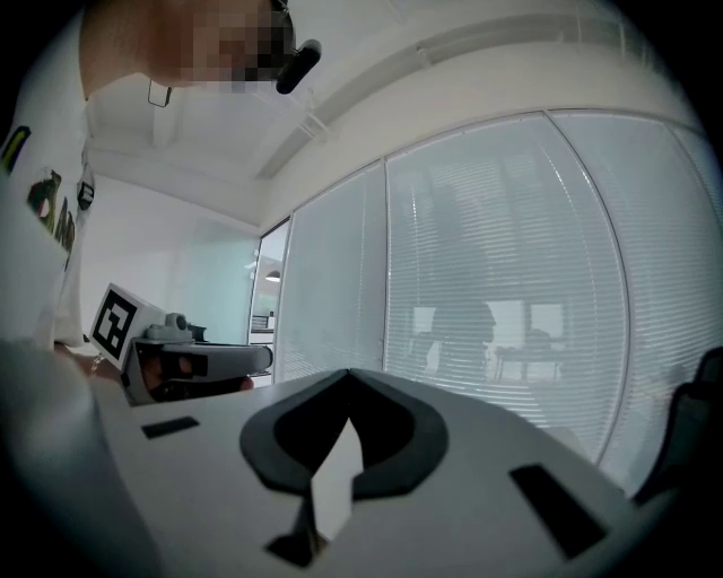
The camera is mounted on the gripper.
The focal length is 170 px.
* **depth to the spot at pixel (235, 172):** 194 cm
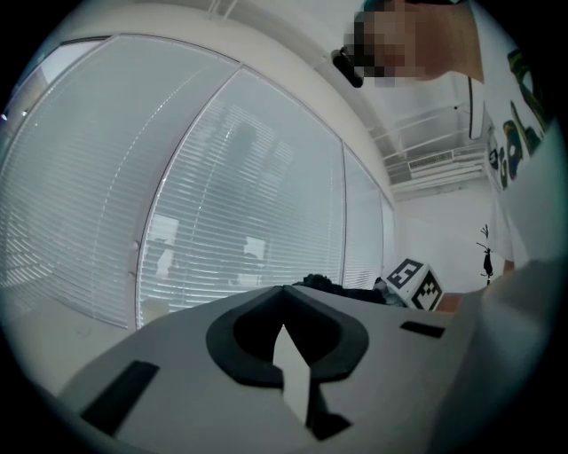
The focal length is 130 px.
* **depth to the spot at pixel (360, 269):** 108 cm
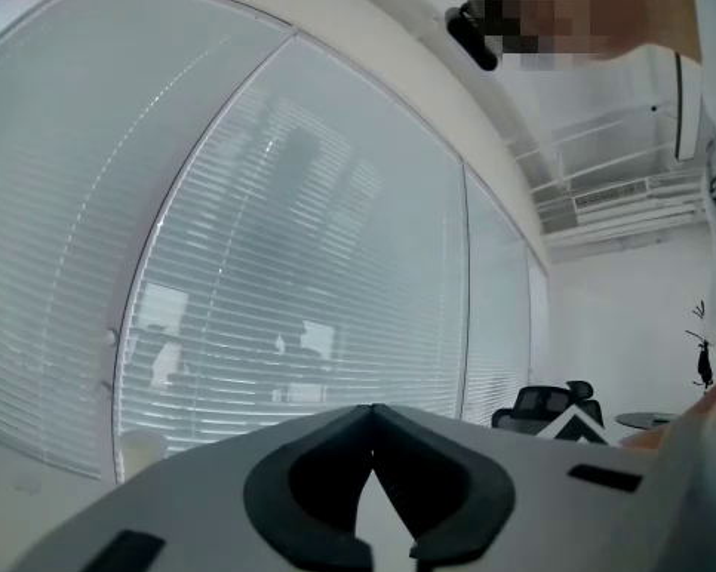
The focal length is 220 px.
* **depth to the spot at pixel (488, 147):** 158 cm
